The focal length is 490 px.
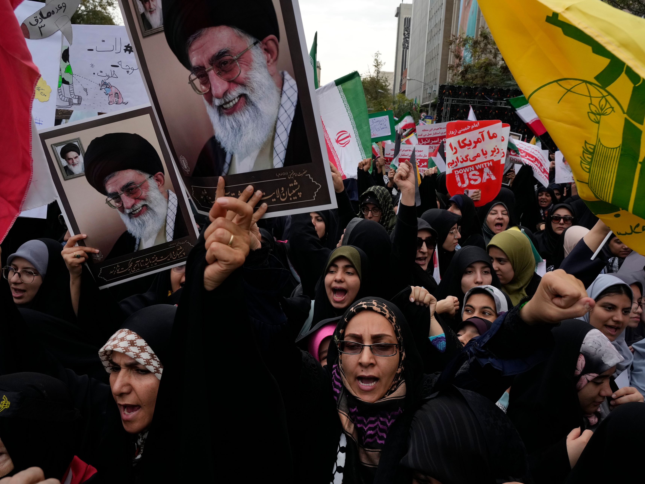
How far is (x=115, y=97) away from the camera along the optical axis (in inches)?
157

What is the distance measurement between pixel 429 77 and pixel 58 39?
76.1 metres

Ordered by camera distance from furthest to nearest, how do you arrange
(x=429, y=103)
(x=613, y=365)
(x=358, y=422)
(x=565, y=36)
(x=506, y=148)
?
(x=429, y=103) > (x=506, y=148) > (x=613, y=365) > (x=358, y=422) > (x=565, y=36)

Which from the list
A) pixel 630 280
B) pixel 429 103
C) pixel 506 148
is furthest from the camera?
pixel 429 103

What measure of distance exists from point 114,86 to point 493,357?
357cm

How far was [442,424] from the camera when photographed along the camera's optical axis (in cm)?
172

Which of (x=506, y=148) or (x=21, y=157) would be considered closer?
(x=21, y=157)

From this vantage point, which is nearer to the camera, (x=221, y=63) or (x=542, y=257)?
(x=221, y=63)

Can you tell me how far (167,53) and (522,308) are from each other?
1.44 m

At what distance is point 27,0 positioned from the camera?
3.36 metres

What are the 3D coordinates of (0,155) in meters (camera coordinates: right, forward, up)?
(-1.16, 1.74, 0.31)

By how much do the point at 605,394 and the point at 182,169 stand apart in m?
2.32

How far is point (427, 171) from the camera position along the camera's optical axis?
23.1 ft

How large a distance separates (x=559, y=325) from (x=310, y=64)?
6.48 ft

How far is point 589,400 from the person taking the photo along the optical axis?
2444 millimetres

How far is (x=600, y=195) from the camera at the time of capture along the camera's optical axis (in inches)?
66.1

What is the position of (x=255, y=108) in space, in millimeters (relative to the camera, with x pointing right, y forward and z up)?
(-191, 1380, 377)

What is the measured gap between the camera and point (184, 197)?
2133mm

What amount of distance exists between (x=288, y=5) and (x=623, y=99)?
1123 millimetres

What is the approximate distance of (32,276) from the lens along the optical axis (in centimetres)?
296

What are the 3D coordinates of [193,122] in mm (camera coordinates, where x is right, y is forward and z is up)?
(-389, 1470, 360)

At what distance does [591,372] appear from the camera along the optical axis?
2.43 meters

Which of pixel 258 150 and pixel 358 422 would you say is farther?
pixel 358 422
